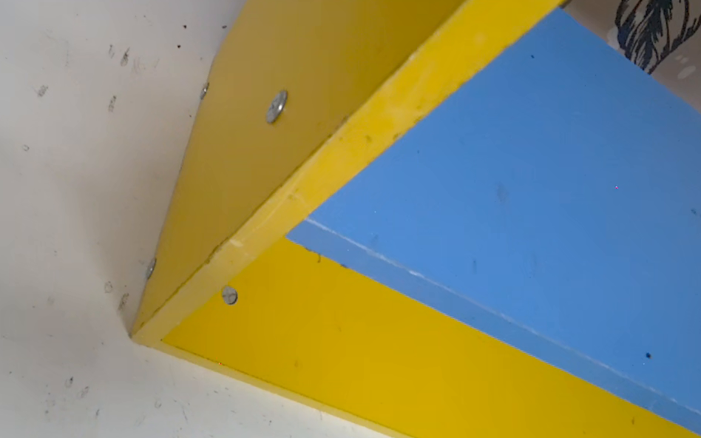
Depth to the point at column 12, row 274, please. (Unit: mm) A rough figure will do. Reply in plain English.
Judging by eye, the point at column 12, row 274 is 206 millimetres from the camera.
Is it the shelf @ column 439, row 366 or the point at column 155, row 248 that's closer to the camera? Reply in plain English.
Checking the shelf @ column 439, row 366 against the point at column 155, row 248, the one with less depth is the point at column 155, row 248.
Tell me the distance from the camera to the point at column 495, row 255. (Unit: mm) A rough figure will do. Reply in plain English.
In this image, the depth of the point at column 495, row 255 is roughly 185 millimetres.
I'm checking: the point at column 547, row 172 further than 600 millimetres from the camera? True or false?
False.
Distance between the shelf @ column 439, row 366 and the point at column 212, row 391 please
(Unit: mm) A rough figure will do. Reply in plain English.
Taking depth into account, the shelf @ column 439, row 366 and the point at column 212, row 391 are 154 millimetres apart.
